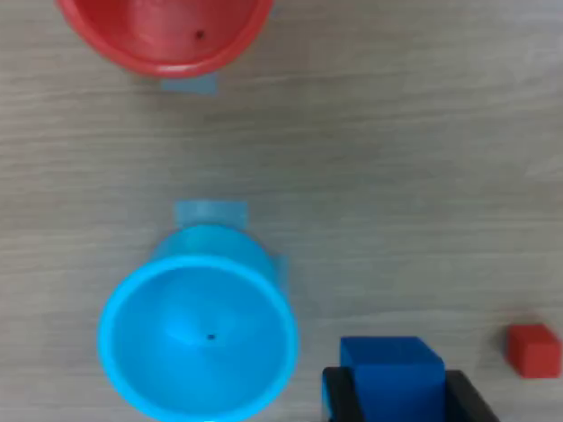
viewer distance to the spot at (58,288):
34.8 centimetres
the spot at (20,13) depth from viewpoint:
30.1 centimetres
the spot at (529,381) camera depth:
38.0 centimetres
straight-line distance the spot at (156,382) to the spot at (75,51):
19.0 centimetres
